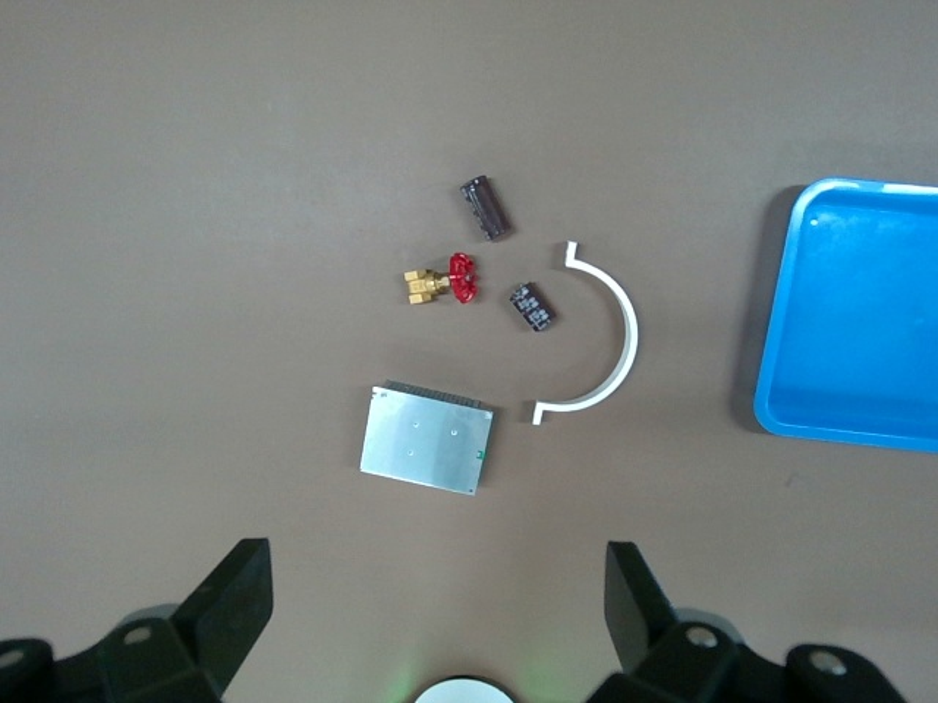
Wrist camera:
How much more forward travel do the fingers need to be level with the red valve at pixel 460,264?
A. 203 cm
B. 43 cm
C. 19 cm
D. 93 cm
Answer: B
